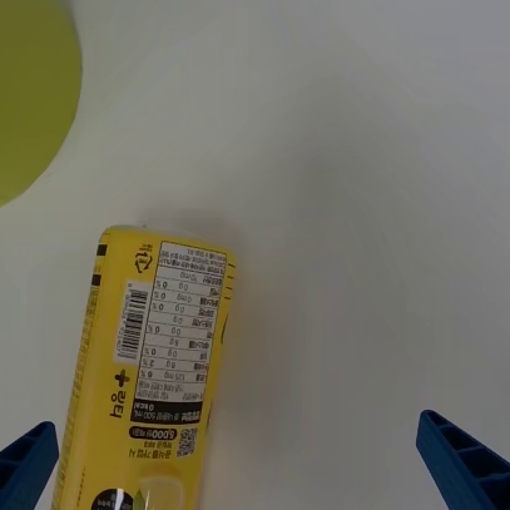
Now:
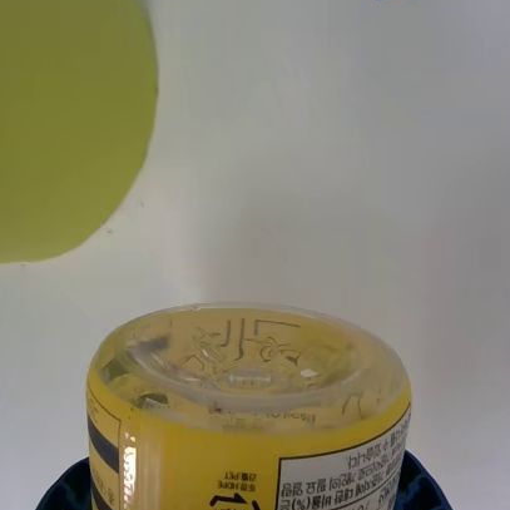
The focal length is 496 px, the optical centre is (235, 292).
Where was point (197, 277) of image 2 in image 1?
[117, 196]
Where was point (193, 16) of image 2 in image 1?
[104, 17]
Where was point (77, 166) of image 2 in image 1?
[19, 107]
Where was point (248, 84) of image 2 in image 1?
[146, 56]
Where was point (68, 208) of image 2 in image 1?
[13, 145]
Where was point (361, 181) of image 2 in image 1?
[228, 107]
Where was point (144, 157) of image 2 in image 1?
[73, 117]
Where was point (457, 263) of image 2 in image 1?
[297, 149]
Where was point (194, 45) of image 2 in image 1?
[106, 36]
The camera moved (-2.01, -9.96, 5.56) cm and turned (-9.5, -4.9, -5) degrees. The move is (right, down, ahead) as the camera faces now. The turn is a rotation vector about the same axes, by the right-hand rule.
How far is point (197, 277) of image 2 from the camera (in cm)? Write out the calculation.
Match in image 1: (117, 196)
Lens distortion: small
Without the rotation = (117, 196) rotated by (9.5, 4.9, 5) degrees = (169, 101)
Shift in y = 101 - 277 = -176 px
Pixels from centre = 101 - 292 = -191 px
Depth = (focal length * move down - pixels from centre * move ahead) / shift = (496 * (-9.96) - (-191) * 5.56) / (-176) = (-4940.16 - (-1061.96)) / (-176) = -3878.2 / (-176) = 22.0 cm
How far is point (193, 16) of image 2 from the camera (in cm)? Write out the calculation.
Match in image 1: (104, 17)
Lens distortion: small
Without the rotation = (104, 17) rotated by (9.5, 4.9, 5) degrees = (166, -106)
Shift in y = -106 - 16 = -122 px
Pixels from centre = -106 - 292 = -398 px
Depth = (focal length * move down - pixels from centre * move ahead) / shift = (496 * (-9.96) - (-398) * 5.56) / (-122) = (-4940.16 - (-2212.88)) / (-122) = -2727.28 / (-122) = 22.4 cm
